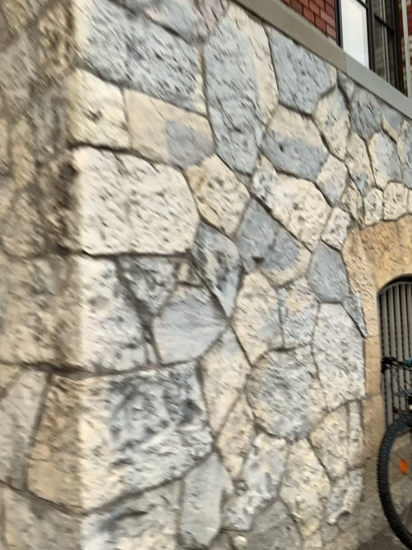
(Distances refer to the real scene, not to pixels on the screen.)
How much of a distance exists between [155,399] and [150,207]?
2.24 feet

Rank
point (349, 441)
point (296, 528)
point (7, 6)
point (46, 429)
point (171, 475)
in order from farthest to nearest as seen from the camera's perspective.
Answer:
point (349, 441) > point (296, 528) > point (7, 6) > point (171, 475) > point (46, 429)

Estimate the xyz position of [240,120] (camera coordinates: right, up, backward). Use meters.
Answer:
(0.16, 0.70, -2.22)

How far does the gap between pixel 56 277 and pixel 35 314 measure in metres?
0.19

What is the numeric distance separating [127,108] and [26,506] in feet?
4.71

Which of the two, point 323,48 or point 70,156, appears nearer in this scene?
point 70,156

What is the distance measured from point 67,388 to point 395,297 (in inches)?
98.5

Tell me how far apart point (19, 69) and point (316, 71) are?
162cm

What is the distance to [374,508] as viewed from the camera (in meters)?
2.91

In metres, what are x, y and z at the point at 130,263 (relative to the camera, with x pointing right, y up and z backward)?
(-0.26, 0.04, -1.72)

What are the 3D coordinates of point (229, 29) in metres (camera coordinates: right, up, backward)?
(0.10, 1.10, -2.20)

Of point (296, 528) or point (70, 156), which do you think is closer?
point (70, 156)

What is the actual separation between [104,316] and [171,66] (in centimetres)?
102

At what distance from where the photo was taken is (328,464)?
2565mm

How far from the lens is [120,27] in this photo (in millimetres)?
1766

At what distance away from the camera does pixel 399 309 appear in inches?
133

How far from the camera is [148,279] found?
5.81ft

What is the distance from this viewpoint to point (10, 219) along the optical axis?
6.47 feet

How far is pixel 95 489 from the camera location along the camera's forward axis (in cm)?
153

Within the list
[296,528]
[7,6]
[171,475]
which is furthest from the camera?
[296,528]

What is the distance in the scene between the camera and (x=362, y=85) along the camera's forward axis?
10.4 ft

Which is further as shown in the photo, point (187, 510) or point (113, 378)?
point (187, 510)

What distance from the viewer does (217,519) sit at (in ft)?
6.41
